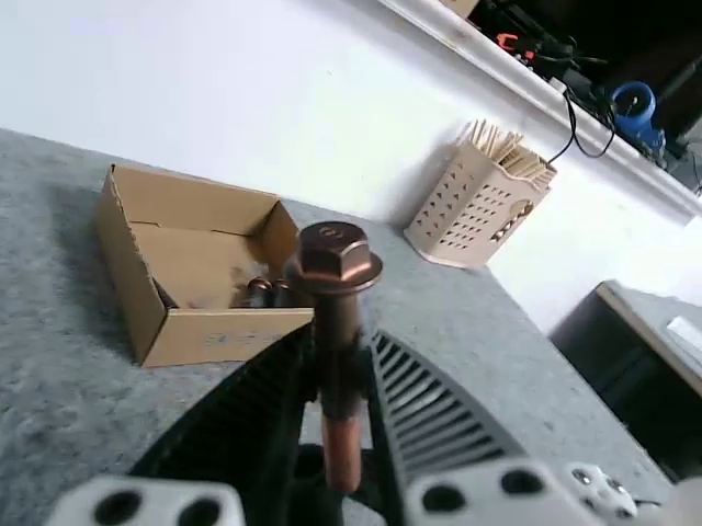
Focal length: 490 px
[request] Between the spot at pixel 128,70 and the spot at pixel 385,106, how much farther out is the latter? (Unit: mm)
[reply] 133
[request] What's the z-distance of the bolt near 335,275 from the camera? (Unit: mm)
[reply] 106
[request] The spot at pixel 123,352 is how far from the camera? (Unit: mm)
[reply] 302
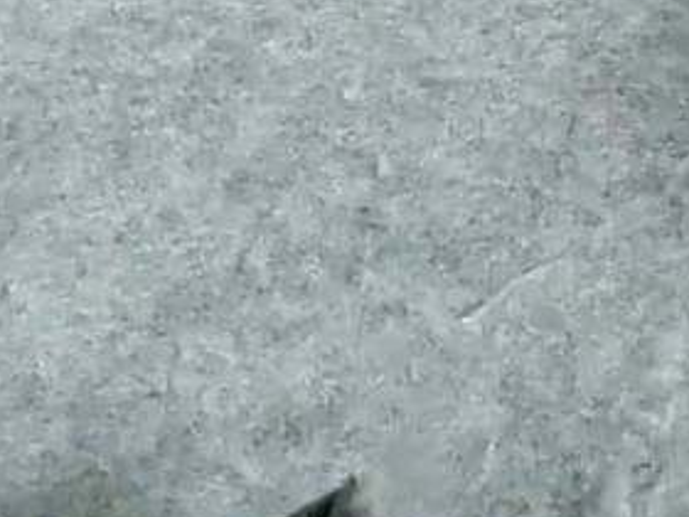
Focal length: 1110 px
[request] What's the z-distance of the carpet near 131,134 from the camera? (Unit: mm)
[reply] 246
[request] The spot at pixel 25,316 is how far from the camera? (Unit: mm)
[reply] 221
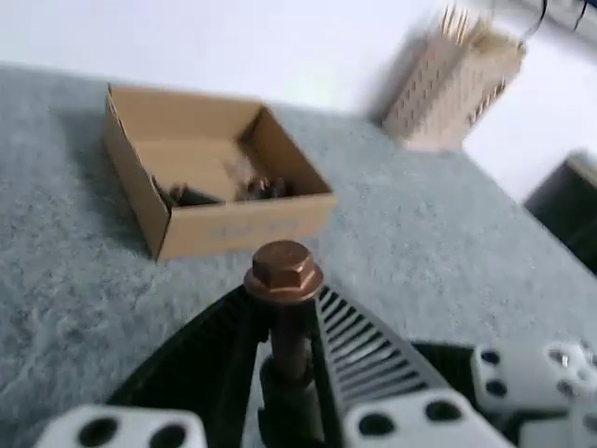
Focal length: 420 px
[request] What's the z-distance of the copper-coloured bolt near 282,274 from the camera? (Unit: mm)
[reply] 108
[request] The spot at pixel 370,139 is how far from the camera? (Unit: mm)
[reply] 608
